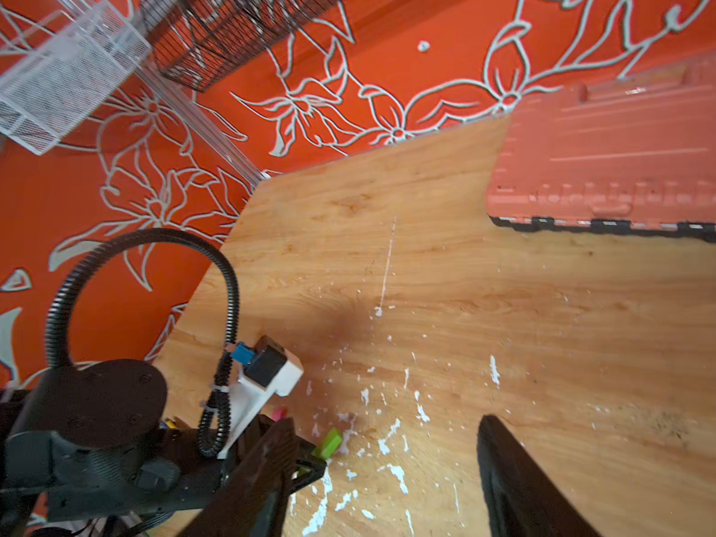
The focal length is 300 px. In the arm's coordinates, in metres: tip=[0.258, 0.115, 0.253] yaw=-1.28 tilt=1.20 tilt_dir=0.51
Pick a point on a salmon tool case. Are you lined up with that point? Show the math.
Salmon tool case: pixel (655, 153)
Going straight down, the gripper lands at: (524, 492)
Offset right in the picture ≈ 0.198 m
Offset up in the picture ≈ 0.246 m
Picture right, in the arm's axes = (cos(yaw), sin(yaw)) = (cos(-1.28), sin(-1.28)) = (0.287, -0.958)
Picture up, in the arm's axes = (-sin(yaw), cos(yaw)) = (0.958, 0.287)
Move = offset right × picture right + offset up × picture up = 0.198 × (0.287, -0.958) + 0.246 × (0.958, 0.287) = (0.292, -0.119) m
Goal = tip + move = (0.258, 0.115) + (0.292, -0.119) = (0.550, -0.004) m
Distance to move = √(0.292² + (-0.119)²) = 0.315 m
Lined up (within 0.02 m)? 0.315 ≥ 0.02, so no
